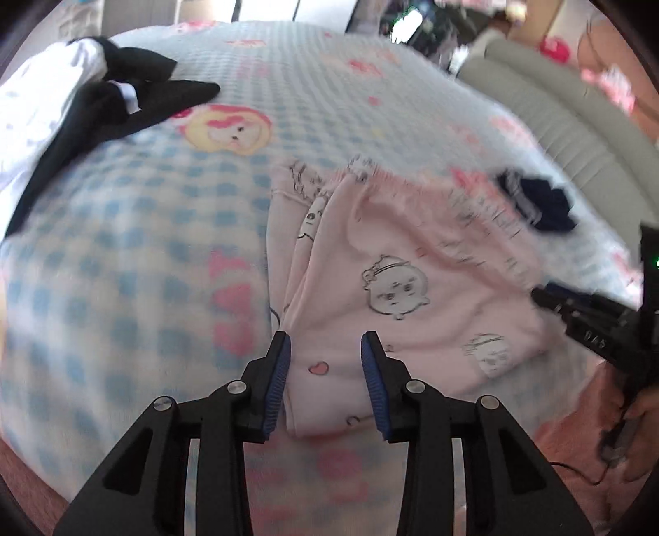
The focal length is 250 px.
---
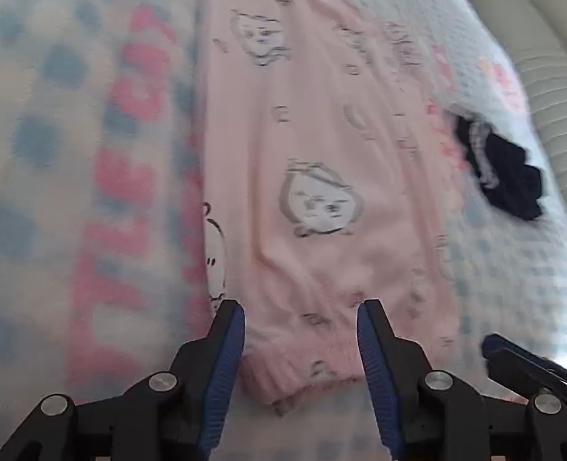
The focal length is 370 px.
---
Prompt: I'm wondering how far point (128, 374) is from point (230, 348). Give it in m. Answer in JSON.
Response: {"result_m": 0.042}

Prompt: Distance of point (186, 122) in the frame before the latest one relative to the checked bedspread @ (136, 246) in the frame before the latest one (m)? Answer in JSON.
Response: {"result_m": 0.178}

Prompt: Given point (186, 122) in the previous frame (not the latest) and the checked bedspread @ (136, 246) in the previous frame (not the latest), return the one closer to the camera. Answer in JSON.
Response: {"result": "checked bedspread @ (136, 246) in the previous frame (not the latest)"}

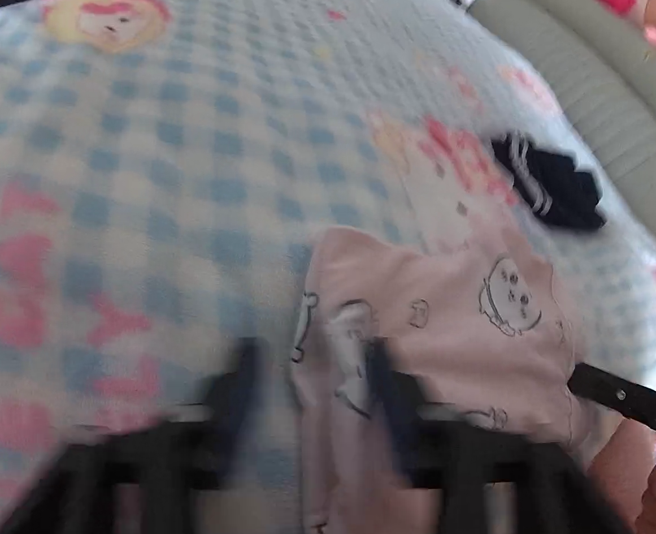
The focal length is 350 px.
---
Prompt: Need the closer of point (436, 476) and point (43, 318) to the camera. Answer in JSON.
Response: {"result": "point (436, 476)"}

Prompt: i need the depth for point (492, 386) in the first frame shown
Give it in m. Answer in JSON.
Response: {"result_m": 0.142}

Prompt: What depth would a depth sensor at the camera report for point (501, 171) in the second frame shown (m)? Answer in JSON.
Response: {"result_m": 0.467}

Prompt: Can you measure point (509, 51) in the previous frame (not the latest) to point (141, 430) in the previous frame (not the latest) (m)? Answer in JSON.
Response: {"result_m": 1.373}

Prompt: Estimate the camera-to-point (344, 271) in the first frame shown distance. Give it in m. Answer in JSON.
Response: {"result_m": 0.149}

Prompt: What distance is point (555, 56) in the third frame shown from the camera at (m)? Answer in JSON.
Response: {"result_m": 0.794}

